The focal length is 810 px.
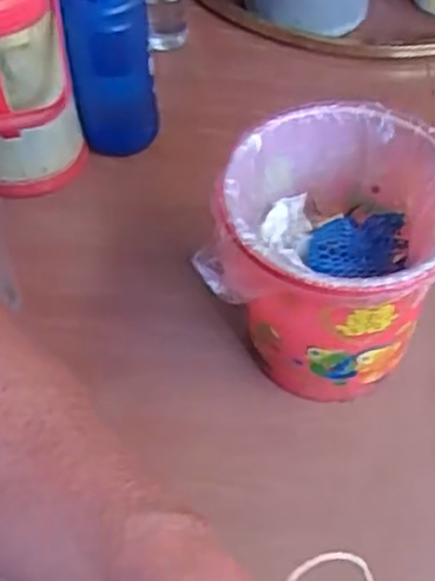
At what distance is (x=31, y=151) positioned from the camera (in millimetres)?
1104

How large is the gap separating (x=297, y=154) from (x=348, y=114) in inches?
3.06

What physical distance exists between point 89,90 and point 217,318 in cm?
35.0

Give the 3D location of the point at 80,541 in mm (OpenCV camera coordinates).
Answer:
(-43, 82, 281)

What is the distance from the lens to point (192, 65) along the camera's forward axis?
4.197ft

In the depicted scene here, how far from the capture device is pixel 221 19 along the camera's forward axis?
129.1 cm

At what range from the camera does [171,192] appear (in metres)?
1.153

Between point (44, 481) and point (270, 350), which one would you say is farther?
point (270, 350)

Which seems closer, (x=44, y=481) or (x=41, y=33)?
(x=44, y=481)

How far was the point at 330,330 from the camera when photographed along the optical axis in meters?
0.792

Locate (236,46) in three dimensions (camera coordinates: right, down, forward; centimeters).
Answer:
(3.2, -39.3, 129.5)

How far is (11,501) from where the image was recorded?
11.64 inches

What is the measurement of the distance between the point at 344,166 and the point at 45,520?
68.9 cm

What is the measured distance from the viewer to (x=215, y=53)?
4.209 feet

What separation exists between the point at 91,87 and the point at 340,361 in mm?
505

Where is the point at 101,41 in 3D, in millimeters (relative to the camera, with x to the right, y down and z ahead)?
(-140, -310, 1021)

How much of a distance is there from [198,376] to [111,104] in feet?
1.269

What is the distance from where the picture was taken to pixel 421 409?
2.964 ft

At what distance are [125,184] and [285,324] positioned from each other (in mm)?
434

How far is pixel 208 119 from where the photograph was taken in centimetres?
121.1
